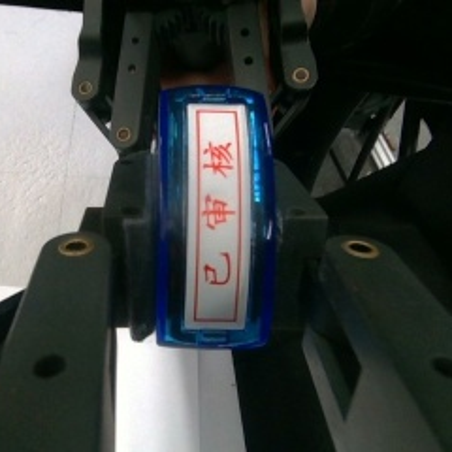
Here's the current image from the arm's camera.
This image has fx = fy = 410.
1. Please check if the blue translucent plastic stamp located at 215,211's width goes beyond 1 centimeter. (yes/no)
Yes.
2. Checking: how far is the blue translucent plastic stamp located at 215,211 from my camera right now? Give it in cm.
8.5 centimeters.
